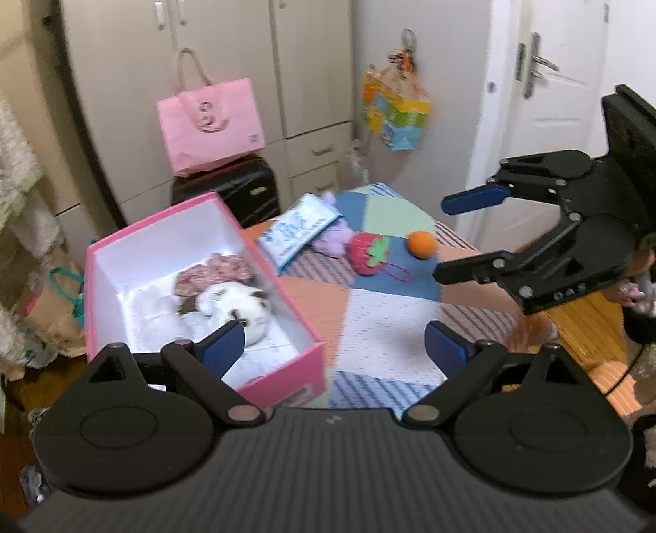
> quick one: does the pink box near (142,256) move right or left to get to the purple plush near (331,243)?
right
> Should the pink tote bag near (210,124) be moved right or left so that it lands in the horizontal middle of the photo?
right
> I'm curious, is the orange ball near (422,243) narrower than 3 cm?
no
